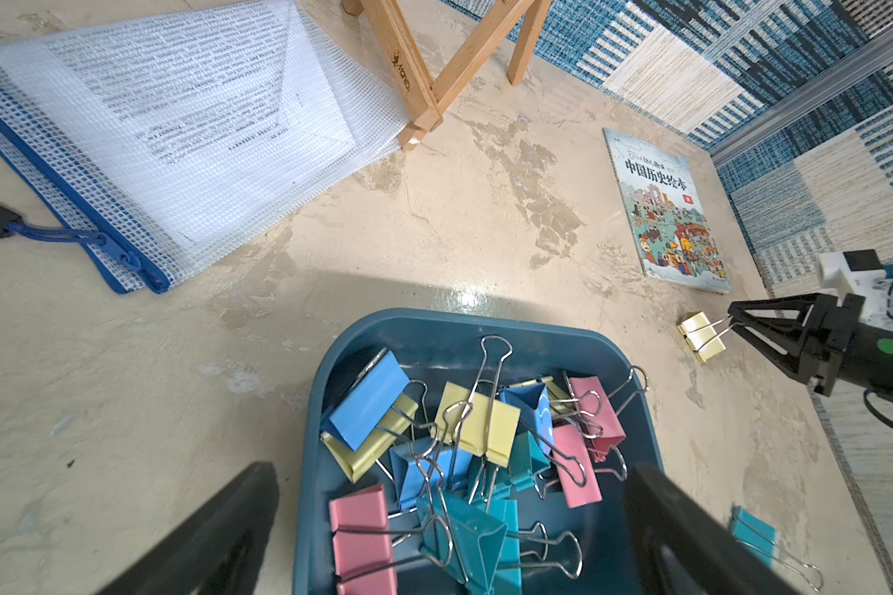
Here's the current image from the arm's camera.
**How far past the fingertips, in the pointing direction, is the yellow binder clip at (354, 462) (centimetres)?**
The axial distance from the jaws to the yellow binder clip at (354, 462) is 7.0 cm.

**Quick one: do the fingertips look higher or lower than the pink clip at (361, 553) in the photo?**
The fingertips are higher in the photo.

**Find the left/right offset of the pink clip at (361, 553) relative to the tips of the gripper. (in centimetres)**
The lateral offset of the pink clip at (361, 553) from the gripper fingertips is 4.9 cm left.

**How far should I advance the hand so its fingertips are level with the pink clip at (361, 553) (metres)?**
Counting only the direction the gripper points, the pink clip at (361, 553) is ahead of the jaw tips by 0.047 m.

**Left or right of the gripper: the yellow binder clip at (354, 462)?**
The side of the gripper that the yellow binder clip at (354, 462) is on is the left.

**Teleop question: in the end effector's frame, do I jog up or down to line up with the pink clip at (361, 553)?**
In the gripper frame, the vertical direction toward the pink clip at (361, 553) is down.

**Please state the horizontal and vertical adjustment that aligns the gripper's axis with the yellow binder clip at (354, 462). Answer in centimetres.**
Aligning the claw with the yellow binder clip at (354, 462) in the gripper's own frame takes 5.4 cm left and 8.6 cm down.

